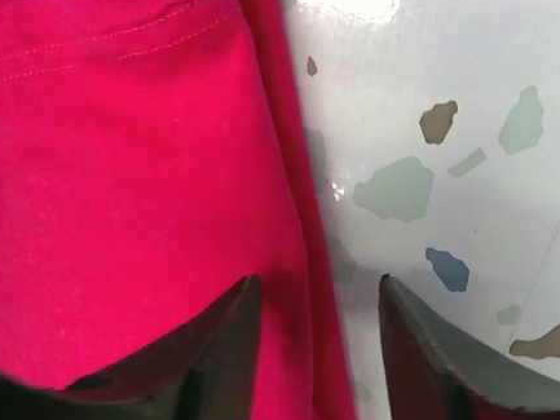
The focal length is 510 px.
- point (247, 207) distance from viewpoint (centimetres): 16
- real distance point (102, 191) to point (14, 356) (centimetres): 10
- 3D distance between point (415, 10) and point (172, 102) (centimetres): 7
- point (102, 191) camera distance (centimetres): 17
